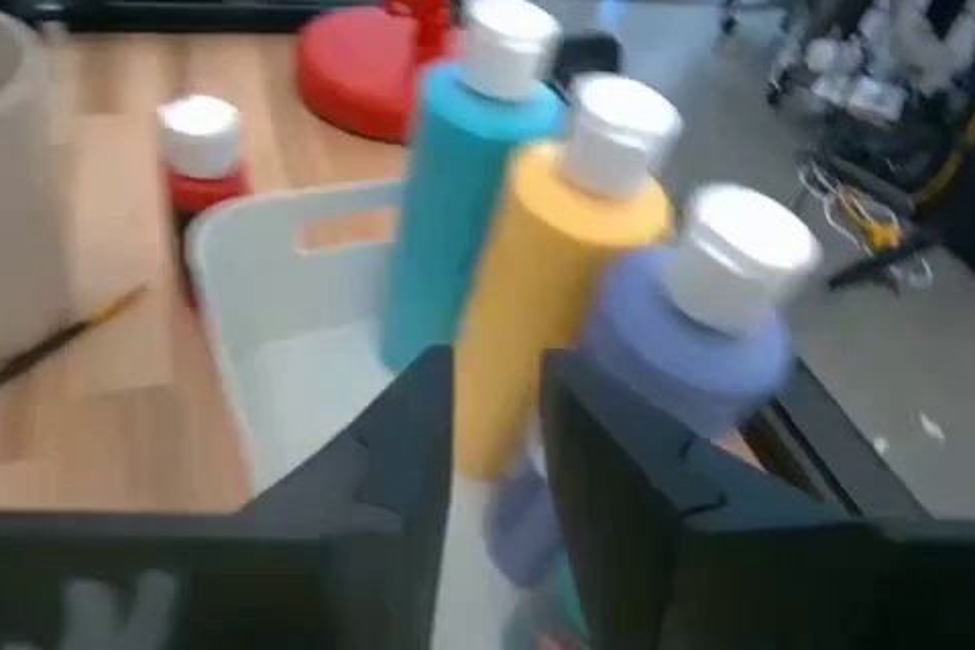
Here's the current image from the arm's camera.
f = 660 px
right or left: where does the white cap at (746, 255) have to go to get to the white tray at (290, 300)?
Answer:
left
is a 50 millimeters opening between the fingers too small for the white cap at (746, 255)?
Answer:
no
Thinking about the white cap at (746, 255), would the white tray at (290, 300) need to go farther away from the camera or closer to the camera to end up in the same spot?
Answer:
closer
